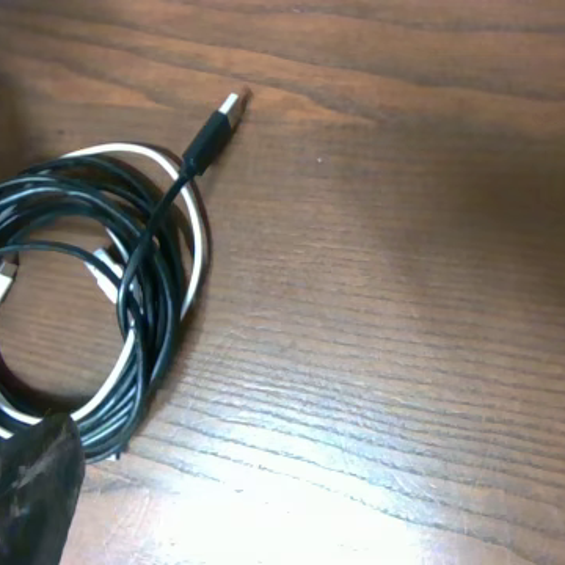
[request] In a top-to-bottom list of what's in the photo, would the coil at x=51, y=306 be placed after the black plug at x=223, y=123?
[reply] yes
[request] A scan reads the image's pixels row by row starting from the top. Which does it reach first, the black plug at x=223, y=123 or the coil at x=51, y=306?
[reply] the black plug
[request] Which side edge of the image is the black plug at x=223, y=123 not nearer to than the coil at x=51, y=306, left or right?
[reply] left
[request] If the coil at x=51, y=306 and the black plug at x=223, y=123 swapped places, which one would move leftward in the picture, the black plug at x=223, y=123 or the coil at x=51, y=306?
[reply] the black plug
